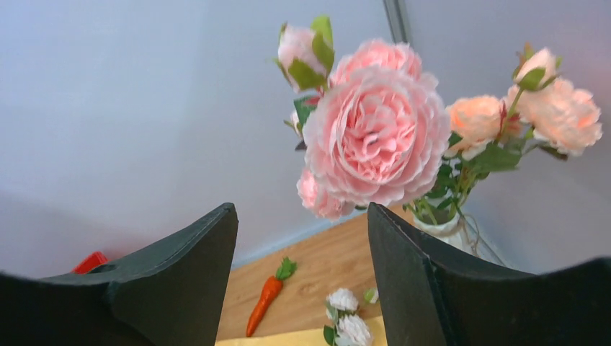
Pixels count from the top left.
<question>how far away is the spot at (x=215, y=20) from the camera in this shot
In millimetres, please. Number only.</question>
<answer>566</answer>
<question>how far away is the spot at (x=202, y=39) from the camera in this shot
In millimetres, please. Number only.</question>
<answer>580</answer>
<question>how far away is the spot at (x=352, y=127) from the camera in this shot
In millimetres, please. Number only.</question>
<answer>224</answer>
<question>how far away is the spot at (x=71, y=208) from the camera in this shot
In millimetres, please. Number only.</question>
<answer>728</answer>
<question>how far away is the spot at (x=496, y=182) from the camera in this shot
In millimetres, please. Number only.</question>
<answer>527</answer>
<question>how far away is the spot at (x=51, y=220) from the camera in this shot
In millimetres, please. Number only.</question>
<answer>739</answer>
